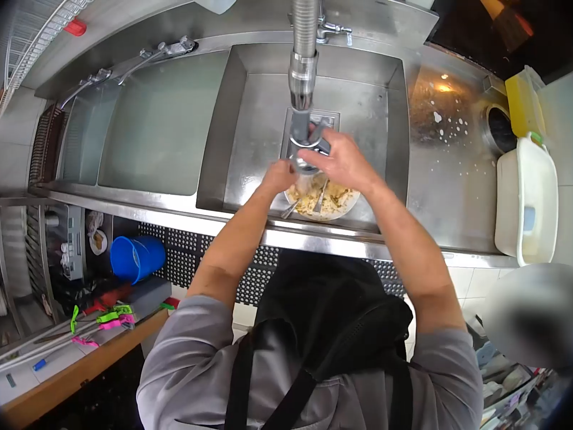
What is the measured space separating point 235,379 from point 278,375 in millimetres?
46

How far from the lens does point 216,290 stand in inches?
12.37

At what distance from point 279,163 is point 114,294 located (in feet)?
4.444

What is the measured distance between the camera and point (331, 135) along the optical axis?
32.8 cm

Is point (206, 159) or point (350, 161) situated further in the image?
point (206, 159)

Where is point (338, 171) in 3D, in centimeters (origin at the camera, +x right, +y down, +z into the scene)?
(8.1, -6.7, 33.1)

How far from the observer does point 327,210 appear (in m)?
0.710

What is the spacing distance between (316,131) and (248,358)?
0.320 m

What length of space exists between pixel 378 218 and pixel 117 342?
4.894 ft

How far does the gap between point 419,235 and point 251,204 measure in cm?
32.2

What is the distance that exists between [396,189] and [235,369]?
2.027 ft

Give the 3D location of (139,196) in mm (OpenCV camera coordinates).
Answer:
(-460, -58, 582)

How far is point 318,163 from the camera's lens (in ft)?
1.149

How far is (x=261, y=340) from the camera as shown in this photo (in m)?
0.236

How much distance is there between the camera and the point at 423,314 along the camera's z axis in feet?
0.868

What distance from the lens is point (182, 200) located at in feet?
1.869

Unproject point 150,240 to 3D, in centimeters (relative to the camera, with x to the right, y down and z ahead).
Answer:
(-103.7, 19.8, 145.3)

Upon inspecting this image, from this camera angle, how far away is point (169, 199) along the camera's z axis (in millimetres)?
570

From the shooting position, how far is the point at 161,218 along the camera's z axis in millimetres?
530
